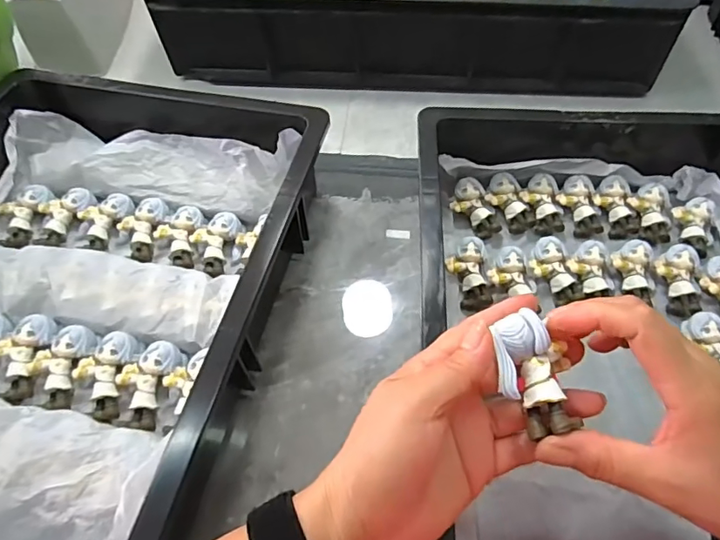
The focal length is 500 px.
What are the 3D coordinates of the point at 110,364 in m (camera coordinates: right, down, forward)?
(-0.178, 0.065, 0.384)

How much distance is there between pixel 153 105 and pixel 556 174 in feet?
1.315

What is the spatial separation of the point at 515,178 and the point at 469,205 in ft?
0.187

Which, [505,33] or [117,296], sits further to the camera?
[505,33]

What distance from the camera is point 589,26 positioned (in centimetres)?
48.8

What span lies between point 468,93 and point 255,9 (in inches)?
10.05

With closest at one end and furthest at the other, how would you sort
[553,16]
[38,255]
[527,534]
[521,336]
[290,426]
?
[521,336] < [527,534] < [290,426] < [38,255] < [553,16]

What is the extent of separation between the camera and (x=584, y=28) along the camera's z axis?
1.608ft

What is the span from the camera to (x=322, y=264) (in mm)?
456

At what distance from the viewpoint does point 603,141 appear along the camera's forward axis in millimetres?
496

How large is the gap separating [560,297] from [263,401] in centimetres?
25.4

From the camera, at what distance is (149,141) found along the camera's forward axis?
468 millimetres

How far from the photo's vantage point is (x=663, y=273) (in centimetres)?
41.0

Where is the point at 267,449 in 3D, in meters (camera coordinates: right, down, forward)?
(-0.064, 0.125, 0.376)

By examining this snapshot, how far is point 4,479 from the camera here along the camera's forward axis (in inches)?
13.46

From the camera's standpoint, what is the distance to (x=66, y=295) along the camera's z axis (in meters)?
0.416

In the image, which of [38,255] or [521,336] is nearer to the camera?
[521,336]

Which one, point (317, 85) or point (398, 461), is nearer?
point (398, 461)

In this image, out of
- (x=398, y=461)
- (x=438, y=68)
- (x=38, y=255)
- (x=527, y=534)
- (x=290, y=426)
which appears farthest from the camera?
(x=438, y=68)

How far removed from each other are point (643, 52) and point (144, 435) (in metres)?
0.596

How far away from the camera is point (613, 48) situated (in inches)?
20.21

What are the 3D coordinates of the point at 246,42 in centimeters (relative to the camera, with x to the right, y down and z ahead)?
(-12.4, -25.3, 54.1)

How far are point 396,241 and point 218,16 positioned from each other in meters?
0.307
